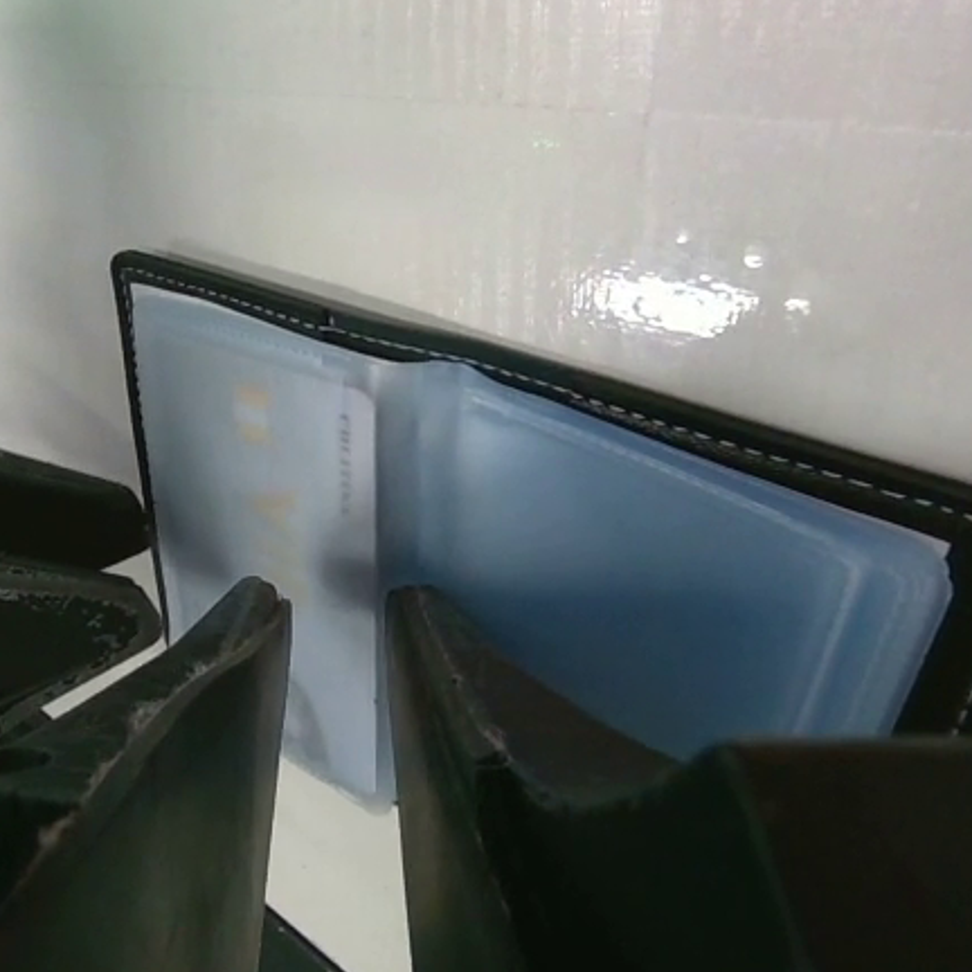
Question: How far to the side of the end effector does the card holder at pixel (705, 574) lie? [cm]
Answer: 5 cm right.

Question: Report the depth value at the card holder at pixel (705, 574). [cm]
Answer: 11 cm.

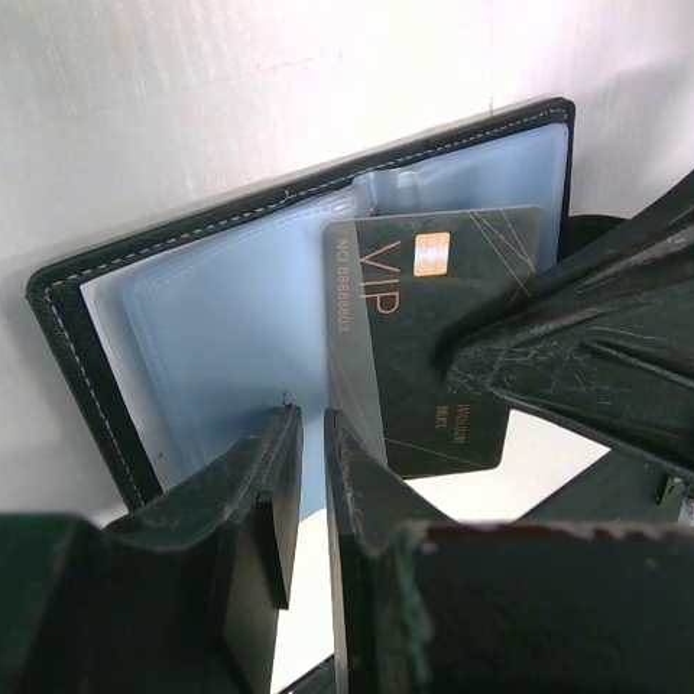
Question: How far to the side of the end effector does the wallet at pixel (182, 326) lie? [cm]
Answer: 3 cm left.

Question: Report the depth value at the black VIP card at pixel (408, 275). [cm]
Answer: 14 cm.

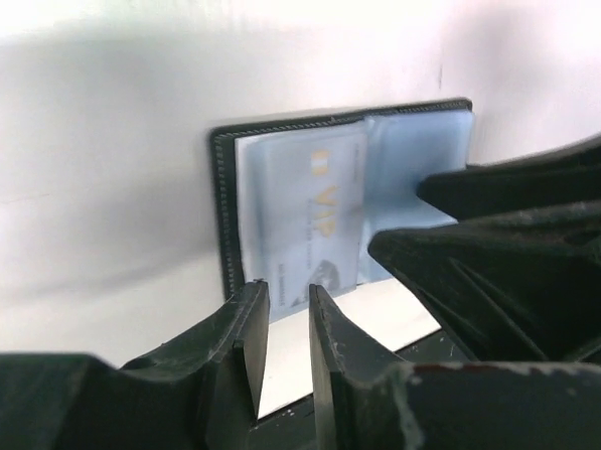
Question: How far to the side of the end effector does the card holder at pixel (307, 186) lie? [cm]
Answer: 1 cm right.

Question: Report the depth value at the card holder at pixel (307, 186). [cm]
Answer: 19 cm.

